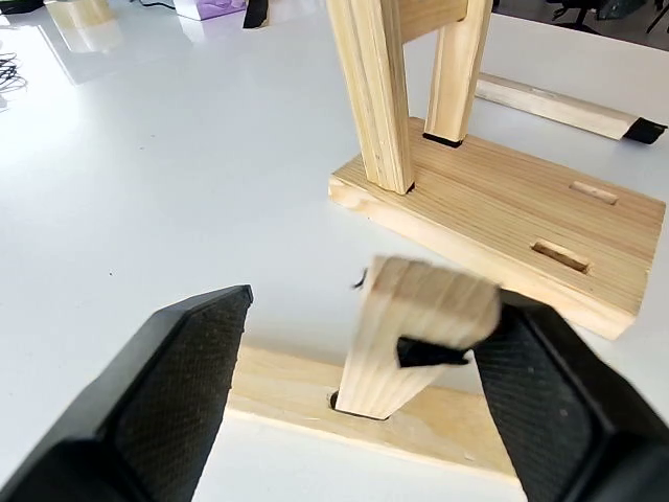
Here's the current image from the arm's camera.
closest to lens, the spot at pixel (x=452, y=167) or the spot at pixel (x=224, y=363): the spot at pixel (x=224, y=363)
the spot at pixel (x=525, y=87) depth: 39.1cm
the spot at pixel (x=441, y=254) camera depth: 25.0cm
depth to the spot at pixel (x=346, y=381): 10.2cm
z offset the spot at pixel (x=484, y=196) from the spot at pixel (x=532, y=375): 19.8cm
